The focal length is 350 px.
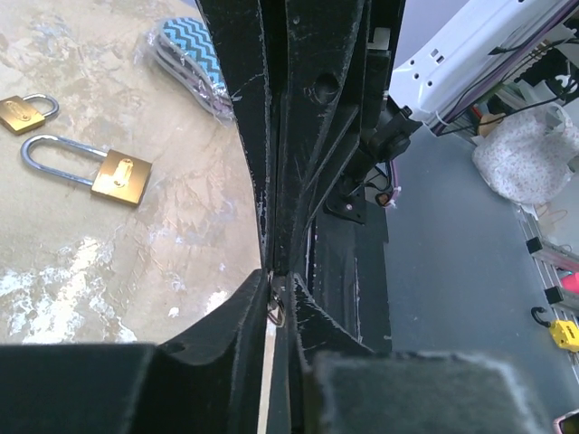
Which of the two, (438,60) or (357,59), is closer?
(357,59)

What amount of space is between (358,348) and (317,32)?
3.37 inches

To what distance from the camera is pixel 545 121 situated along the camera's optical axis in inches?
27.17

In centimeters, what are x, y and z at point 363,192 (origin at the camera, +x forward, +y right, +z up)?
(54.9, 10.6, 4.3)

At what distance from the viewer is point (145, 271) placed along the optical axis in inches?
13.33

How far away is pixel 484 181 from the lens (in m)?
0.798

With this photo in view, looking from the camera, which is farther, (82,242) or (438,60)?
(438,60)

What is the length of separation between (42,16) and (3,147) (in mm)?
215

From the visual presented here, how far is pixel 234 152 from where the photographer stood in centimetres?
47.7

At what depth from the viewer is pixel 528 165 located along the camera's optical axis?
2.494ft

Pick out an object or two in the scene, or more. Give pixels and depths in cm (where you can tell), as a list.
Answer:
- key [277,311]
- smaller padlock [21,110]: 34.9 cm

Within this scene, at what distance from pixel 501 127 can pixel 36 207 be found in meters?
0.838

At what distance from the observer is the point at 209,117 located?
48.8cm

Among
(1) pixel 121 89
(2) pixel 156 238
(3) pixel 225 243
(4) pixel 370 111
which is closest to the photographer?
(4) pixel 370 111

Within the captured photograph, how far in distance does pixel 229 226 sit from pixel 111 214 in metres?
0.124

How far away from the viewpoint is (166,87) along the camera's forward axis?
0.477m

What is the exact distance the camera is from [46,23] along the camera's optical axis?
434mm

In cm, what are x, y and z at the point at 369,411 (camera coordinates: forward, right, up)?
(3.7, 0.8, -2.0)
